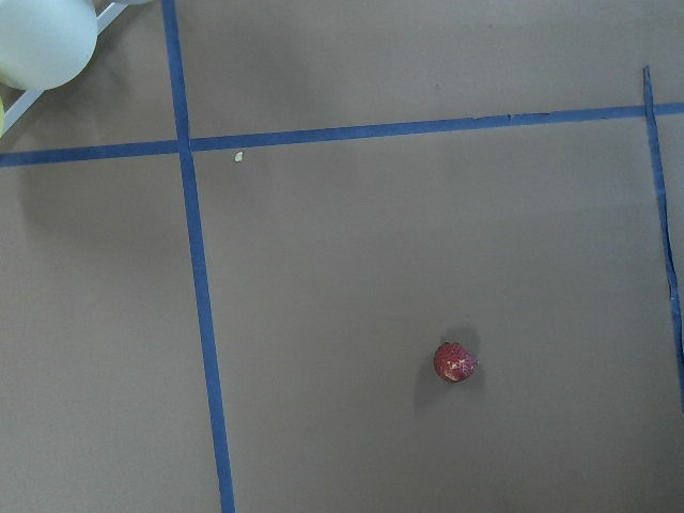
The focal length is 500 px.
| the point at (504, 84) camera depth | 41.9cm. |
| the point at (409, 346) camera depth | 40.1cm. |
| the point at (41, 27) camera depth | 25.0cm. |
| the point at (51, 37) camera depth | 26.0cm. |
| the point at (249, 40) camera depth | 38.5cm. |
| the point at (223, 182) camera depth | 38.0cm. |
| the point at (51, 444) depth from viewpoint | 35.5cm. |
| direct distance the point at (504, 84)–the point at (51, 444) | 44.9cm. |
